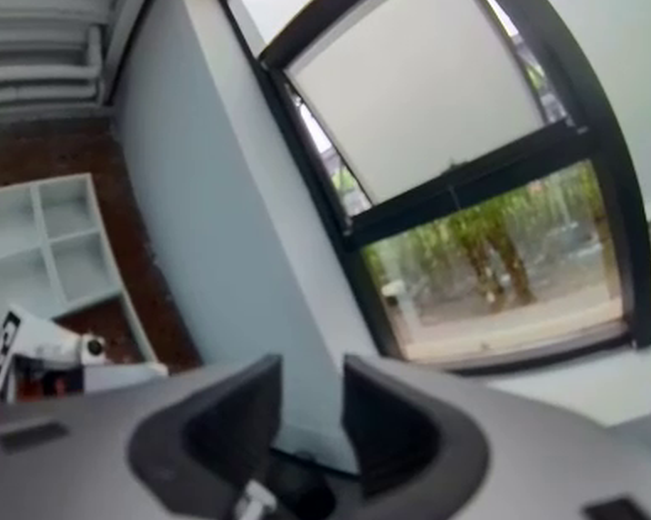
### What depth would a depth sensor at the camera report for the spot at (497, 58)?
644mm.

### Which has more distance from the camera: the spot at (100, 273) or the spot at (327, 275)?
The spot at (100, 273).

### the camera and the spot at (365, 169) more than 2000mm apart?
No.

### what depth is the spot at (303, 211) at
888mm.

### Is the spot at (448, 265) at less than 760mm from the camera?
No.

